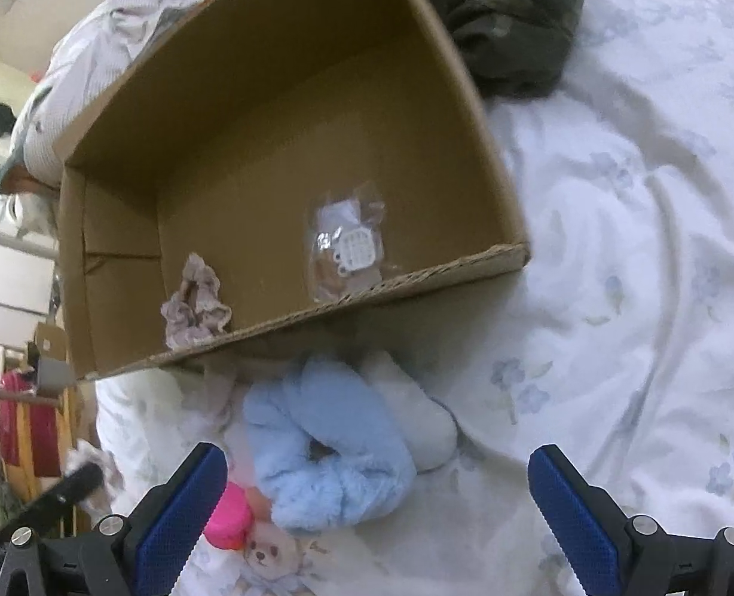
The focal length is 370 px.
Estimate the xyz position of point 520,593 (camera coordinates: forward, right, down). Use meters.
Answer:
(0.119, 0.072, 0.136)

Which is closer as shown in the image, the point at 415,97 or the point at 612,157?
the point at 612,157

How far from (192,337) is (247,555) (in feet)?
0.52

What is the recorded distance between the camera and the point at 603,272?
153 millimetres

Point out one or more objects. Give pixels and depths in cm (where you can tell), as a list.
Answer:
- fluffy light-blue scrunchie [331,455]: 16.1 cm
- dark green jacket [507,8]
- beige scrunchie [196,303]: 24.7 cm
- box [442,273]: 10.7 cm
- white floral duvet [681,229]: 13.2 cm
- small plastic packet [349,246]: 20.7 cm

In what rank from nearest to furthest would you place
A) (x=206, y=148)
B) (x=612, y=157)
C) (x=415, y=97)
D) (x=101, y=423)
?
(x=612, y=157) < (x=415, y=97) < (x=206, y=148) < (x=101, y=423)

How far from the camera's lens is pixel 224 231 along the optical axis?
0.857 feet

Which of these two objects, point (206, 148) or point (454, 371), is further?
point (206, 148)

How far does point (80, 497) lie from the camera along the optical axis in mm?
153

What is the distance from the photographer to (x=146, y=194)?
0.959ft

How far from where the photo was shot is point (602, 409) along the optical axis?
0.13m

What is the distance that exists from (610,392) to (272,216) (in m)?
0.23

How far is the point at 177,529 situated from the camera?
6.9cm

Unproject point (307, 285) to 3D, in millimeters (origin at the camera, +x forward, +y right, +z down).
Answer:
(224, -36, -8)

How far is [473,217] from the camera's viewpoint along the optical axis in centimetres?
18.6

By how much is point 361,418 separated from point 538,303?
9.9cm

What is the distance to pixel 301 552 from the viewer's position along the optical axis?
178mm

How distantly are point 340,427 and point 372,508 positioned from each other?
0.04 m
